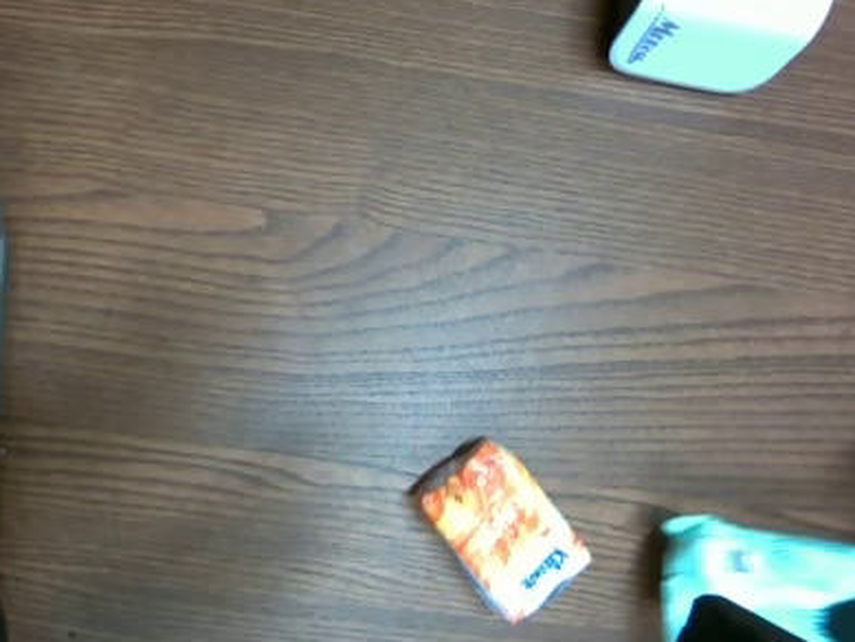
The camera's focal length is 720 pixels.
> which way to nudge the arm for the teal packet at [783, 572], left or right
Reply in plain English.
Easy: right.
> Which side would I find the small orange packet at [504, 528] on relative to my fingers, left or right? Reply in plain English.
right
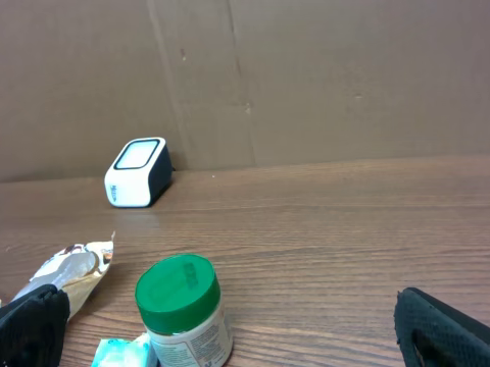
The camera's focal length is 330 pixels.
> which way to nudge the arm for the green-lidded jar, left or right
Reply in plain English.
Easy: left.
